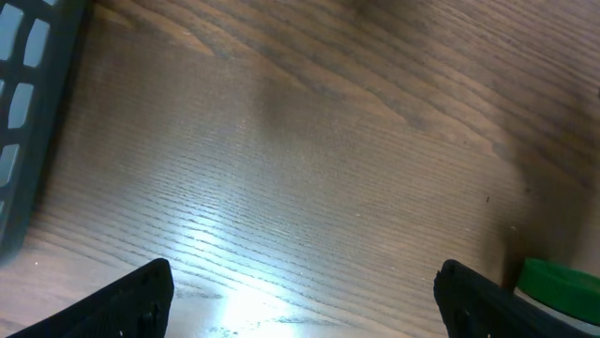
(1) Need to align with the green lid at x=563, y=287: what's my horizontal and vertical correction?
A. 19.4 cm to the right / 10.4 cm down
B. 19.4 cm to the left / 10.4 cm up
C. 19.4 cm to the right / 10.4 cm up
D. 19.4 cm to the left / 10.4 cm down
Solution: A
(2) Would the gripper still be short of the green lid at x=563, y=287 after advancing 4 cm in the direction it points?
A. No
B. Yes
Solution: B
